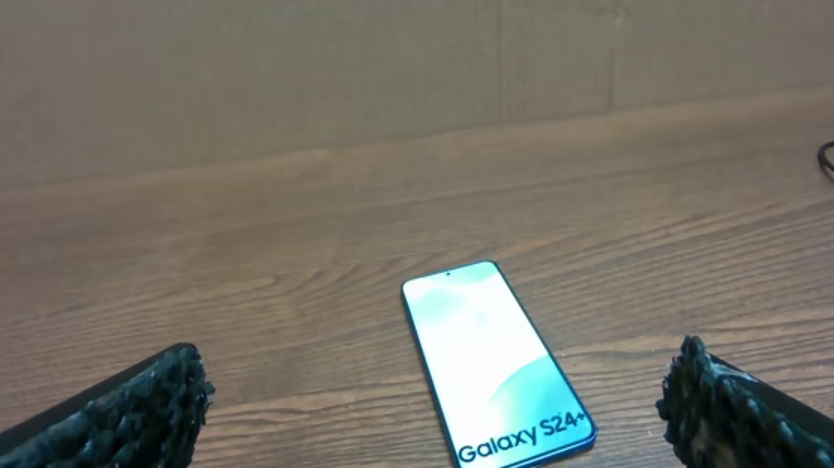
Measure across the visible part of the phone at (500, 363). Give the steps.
Real size: about 7.3 cm
Endpoints: (431, 386), (546, 348)
Size in pixels = sqrt((546 - 431)^2 + (386 - 348)^2) = 121 px
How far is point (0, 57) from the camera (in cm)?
49.5
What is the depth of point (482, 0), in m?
0.544
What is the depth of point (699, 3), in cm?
58.3
